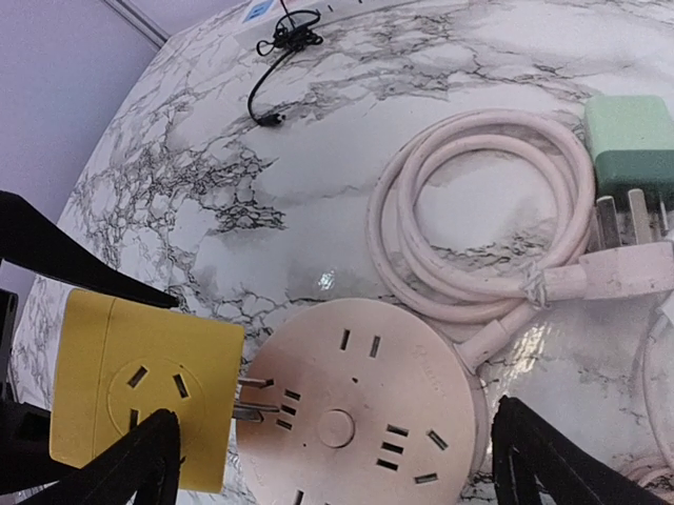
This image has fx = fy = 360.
If a lamp at the camera lit two equally pale objects, which would get less light, the green adapter located at x=628, y=128 or the long white power strip located at x=258, y=21?
the long white power strip
If the long white power strip located at x=258, y=21 tows the green adapter located at x=628, y=128 behind it, which way is the pair heading in the image, right or left?
left
If y counts upward from the bottom of the image, does min(y of the long white power strip located at x=258, y=21, y of the green adapter located at x=628, y=128) equal the y of the long white power strip located at x=258, y=21?
no
Suppose the lens is sharp at the distance of the green adapter located at x=628, y=128. Is the long white power strip located at x=258, y=21 blurry from being behind the focus or in front of the focus?
behind the focus
A mislabeled point sits on the green adapter located at x=628, y=128 although it was supposed to mark the long white power strip located at x=258, y=21. Is the mistake an offset to the right or left?
right
For a loop over y counting down from height-1 in top-left-origin pixel coordinates, which is reached first, the long white power strip located at x=258, y=21 or the green adapter located at x=628, y=128?
the green adapter
